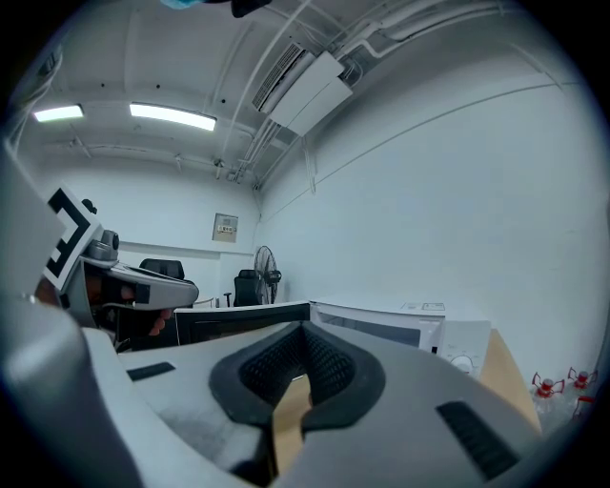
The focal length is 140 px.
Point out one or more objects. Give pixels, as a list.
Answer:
- microwave [399, 328]

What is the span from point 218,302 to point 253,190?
240.6 cm

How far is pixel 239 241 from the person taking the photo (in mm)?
2701

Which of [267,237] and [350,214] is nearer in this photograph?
[350,214]

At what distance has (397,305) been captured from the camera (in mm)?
292

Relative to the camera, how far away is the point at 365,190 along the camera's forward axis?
1.091 meters

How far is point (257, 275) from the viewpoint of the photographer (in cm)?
186.0

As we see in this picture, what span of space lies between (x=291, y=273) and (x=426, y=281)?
144.7 cm

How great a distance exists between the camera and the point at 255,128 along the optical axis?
173.9 cm

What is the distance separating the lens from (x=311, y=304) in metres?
0.409

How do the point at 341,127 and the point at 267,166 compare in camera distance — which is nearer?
the point at 341,127

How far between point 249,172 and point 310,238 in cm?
210.8

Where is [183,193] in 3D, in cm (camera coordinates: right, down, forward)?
(-223.2, -104.0, 210.8)

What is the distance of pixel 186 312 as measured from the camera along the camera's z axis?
24.0 cm

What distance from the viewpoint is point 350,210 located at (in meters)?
1.204

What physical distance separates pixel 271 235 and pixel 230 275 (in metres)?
1.127

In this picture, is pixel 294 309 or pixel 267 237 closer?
pixel 294 309

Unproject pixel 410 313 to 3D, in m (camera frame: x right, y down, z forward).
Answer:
(0.203, 0.121, 0.226)
